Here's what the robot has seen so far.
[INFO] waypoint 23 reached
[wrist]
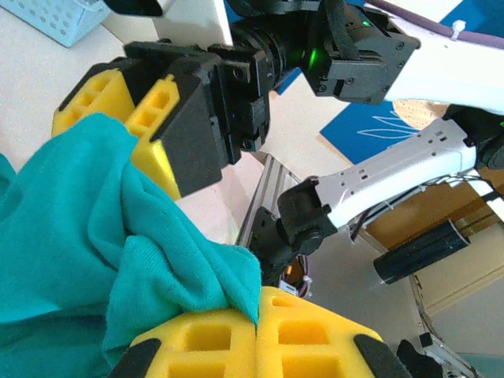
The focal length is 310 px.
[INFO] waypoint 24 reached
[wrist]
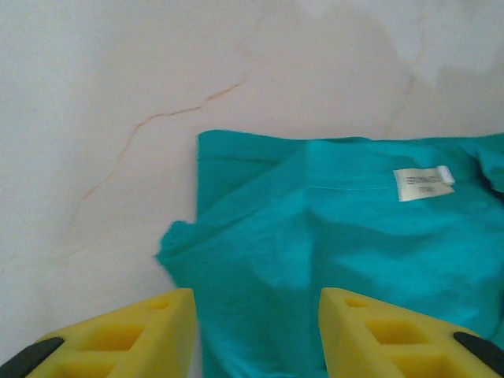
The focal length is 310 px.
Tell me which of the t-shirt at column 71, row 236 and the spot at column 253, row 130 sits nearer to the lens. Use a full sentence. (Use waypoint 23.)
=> Between the spot at column 253, row 130 and the t-shirt at column 71, row 236, the nearer to the camera turns out to be the t-shirt at column 71, row 236.
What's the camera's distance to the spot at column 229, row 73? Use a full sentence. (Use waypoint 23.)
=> Seen from the camera, the spot at column 229, row 73 lies at a depth of 16.0 centimeters.
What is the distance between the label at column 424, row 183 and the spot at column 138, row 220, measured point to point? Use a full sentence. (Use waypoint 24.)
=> The real-world distance between the label at column 424, row 183 and the spot at column 138, row 220 is approximately 15.3 centimeters.
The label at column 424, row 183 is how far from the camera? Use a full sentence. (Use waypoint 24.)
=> The distance between the lens and the label at column 424, row 183 is 15.9 centimeters.
